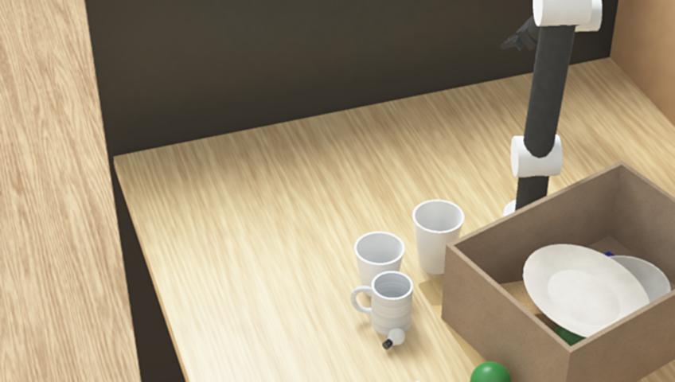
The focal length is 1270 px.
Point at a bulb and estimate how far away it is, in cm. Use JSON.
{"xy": [394, 338], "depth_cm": 213.2}
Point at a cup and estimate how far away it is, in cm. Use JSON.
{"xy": [377, 255], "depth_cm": 226.4}
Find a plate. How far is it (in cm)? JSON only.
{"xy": [581, 287], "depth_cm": 214.6}
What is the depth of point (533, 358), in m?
1.994
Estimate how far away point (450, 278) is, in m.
2.123
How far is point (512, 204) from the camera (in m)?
2.388
